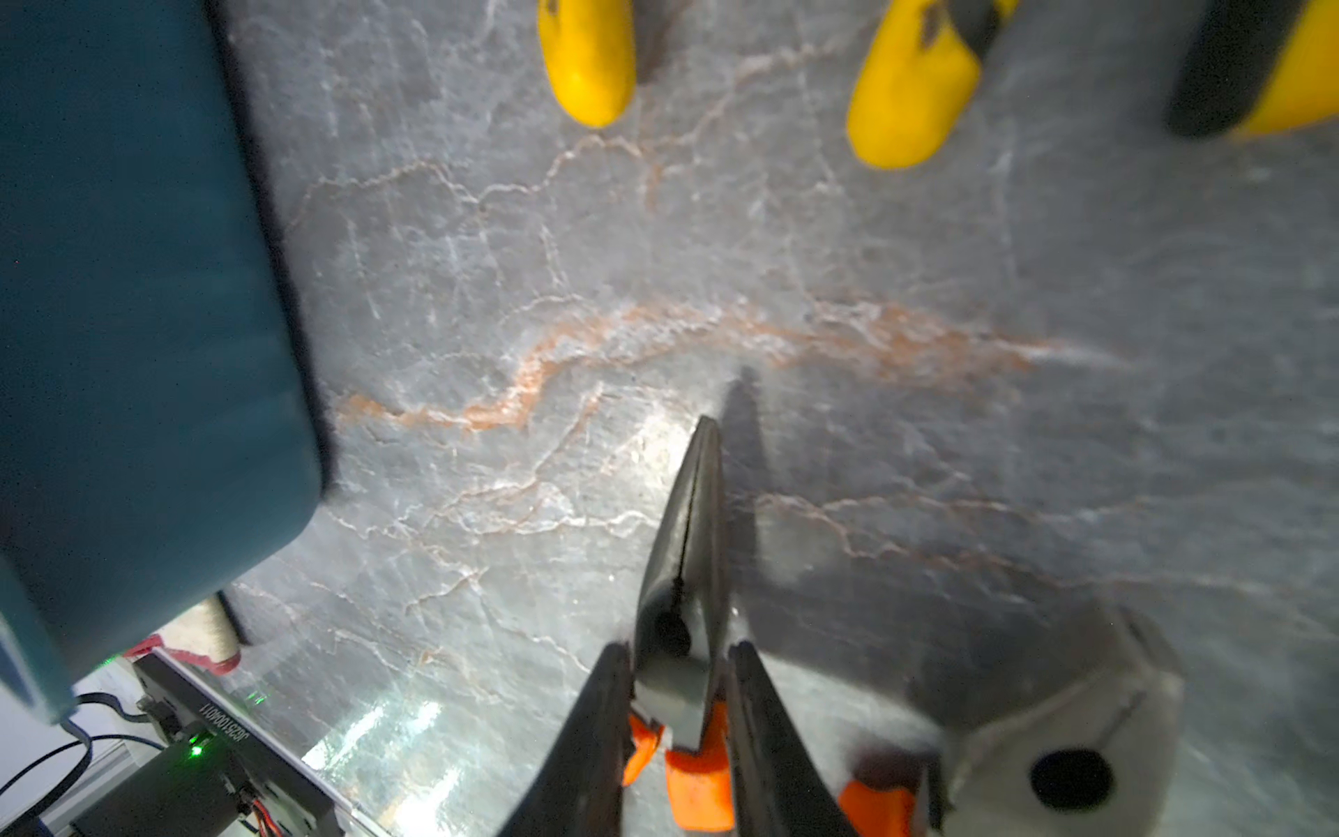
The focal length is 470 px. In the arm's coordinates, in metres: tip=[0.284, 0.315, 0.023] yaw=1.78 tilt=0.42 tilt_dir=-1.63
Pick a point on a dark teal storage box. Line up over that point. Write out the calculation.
Dark teal storage box: at (160, 469)
Going straight down, the gripper lands at: (675, 674)
Gap right in the picture ~ -0.110 m
Gap up in the picture ~ 0.032 m
Picture right, in the arm's axes = (cos(yaw), sin(yaw)) = (cos(1.78), sin(1.78)) = (-0.208, 0.978)
Picture up, in the arm's axes = (-sin(yaw), cos(yaw)) = (-0.978, -0.208)
Move = gap right * picture right + gap up * picture up = -0.110 * (-0.208, 0.978) + 0.032 * (-0.978, -0.208) = (-0.008, -0.114) m
Target = tip + move = (0.284, 0.315) + (-0.008, -0.114) = (0.276, 0.201) m
Distance to move = sqrt((-0.008)**2 + (-0.114)**2) = 0.114 m
Lined up before the move (within 0.02 m)? 0.114 >= 0.02, so no
